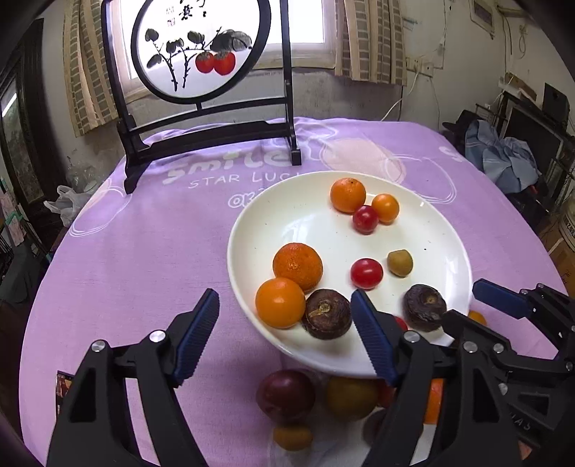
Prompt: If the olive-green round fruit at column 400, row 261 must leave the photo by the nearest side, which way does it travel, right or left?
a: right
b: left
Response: a

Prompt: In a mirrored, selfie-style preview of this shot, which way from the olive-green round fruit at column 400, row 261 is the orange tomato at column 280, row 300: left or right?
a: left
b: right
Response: b

